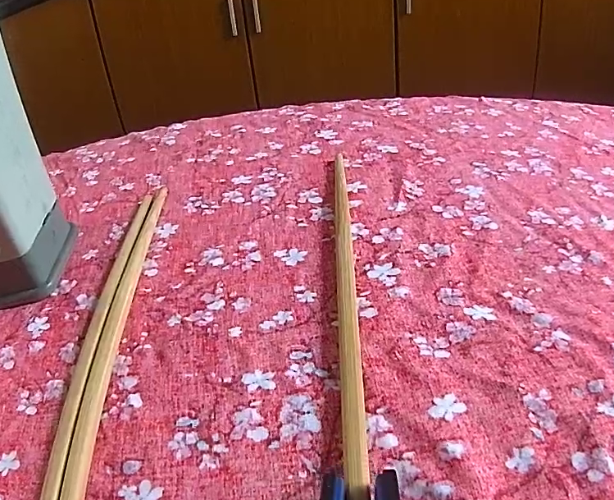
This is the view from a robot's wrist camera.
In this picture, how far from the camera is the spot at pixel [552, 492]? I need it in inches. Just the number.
4.2

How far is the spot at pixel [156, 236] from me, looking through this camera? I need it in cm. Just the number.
22.3

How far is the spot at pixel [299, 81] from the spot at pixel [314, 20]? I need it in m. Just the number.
0.170

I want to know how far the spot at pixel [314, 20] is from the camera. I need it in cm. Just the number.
118.3

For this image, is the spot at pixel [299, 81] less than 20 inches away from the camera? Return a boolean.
false

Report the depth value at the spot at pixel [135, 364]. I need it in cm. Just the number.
16.2

